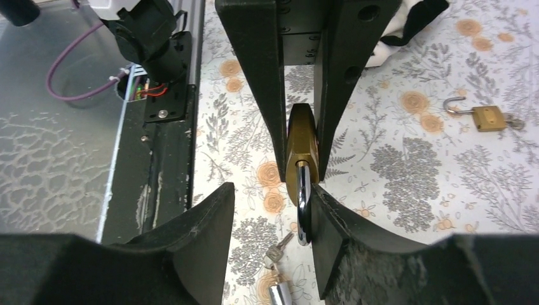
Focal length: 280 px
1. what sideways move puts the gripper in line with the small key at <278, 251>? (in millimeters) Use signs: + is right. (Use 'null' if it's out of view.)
+8
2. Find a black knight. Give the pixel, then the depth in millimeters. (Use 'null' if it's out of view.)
null
